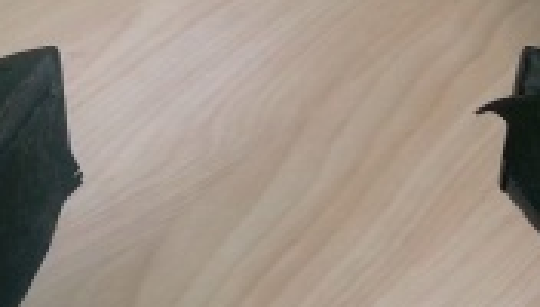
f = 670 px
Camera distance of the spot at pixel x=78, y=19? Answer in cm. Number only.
32.0
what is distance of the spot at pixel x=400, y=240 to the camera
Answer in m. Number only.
0.309
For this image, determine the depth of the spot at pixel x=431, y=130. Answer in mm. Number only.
341
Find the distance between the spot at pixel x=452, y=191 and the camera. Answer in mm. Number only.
328
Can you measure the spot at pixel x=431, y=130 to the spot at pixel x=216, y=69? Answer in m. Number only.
0.113
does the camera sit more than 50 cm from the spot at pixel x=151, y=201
Nope.
